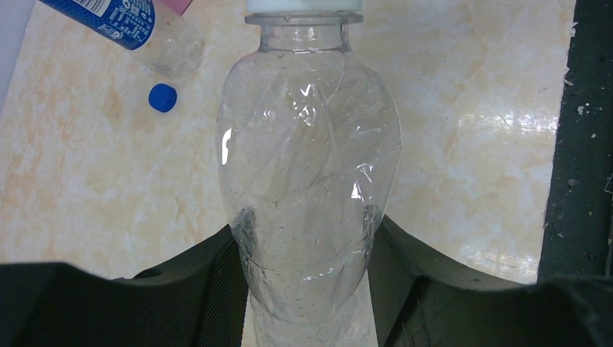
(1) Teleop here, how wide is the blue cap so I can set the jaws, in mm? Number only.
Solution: 30
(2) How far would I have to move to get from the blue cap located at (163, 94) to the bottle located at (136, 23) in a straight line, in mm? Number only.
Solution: 84
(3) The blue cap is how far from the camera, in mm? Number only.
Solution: 337
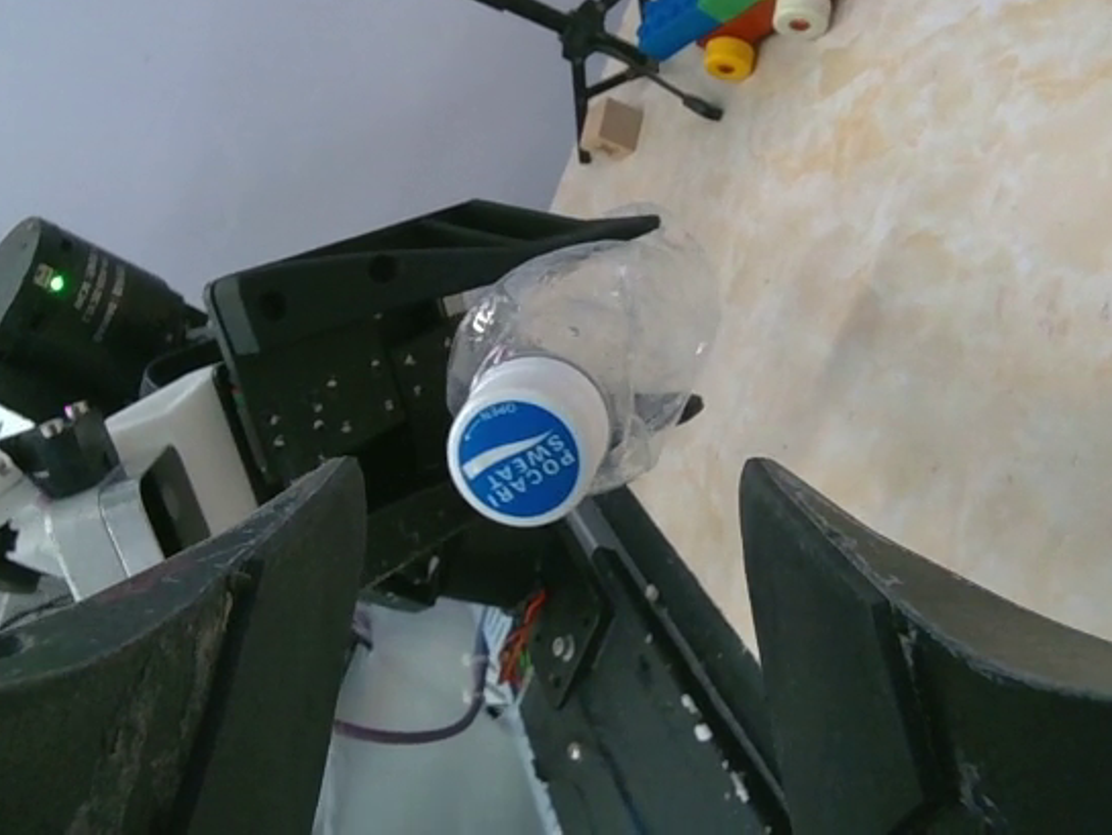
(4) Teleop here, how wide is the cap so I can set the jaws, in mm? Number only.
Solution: 29
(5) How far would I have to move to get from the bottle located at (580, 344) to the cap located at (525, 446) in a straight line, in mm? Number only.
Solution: 43
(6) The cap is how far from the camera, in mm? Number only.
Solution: 173
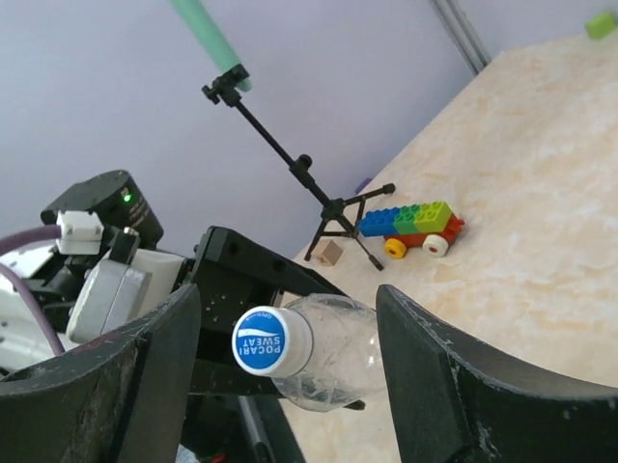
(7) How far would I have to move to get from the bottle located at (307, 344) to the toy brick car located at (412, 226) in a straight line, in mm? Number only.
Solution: 349
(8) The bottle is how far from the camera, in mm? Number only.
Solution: 186
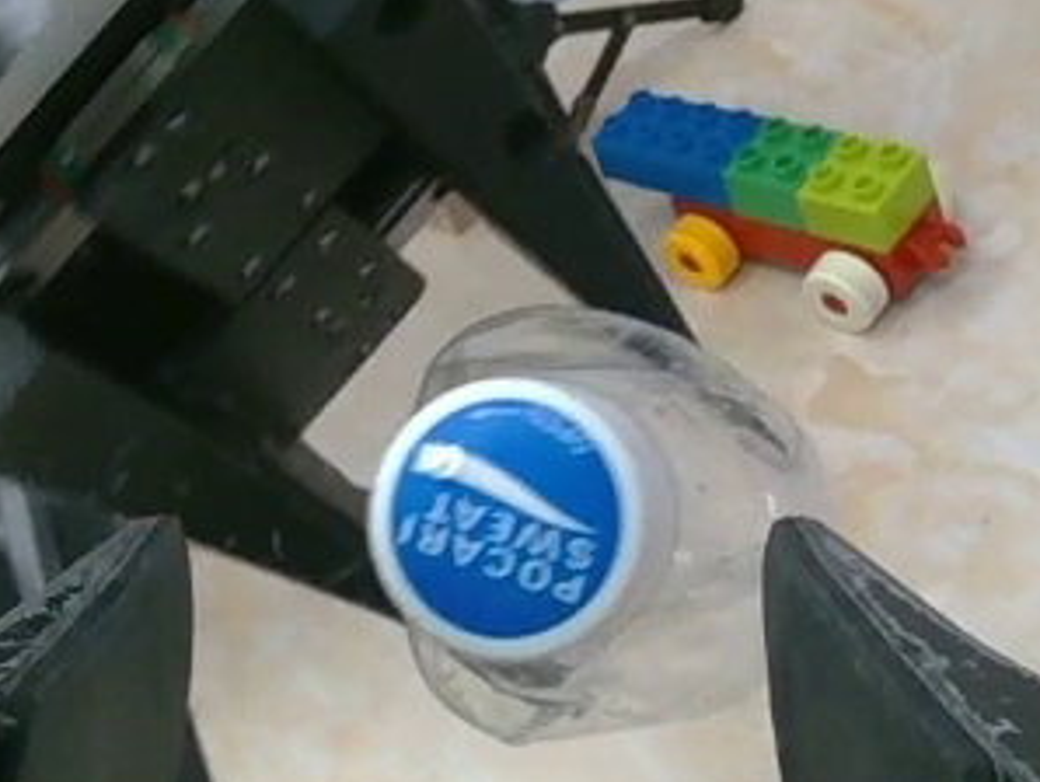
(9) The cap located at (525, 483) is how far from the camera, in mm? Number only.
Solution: 154
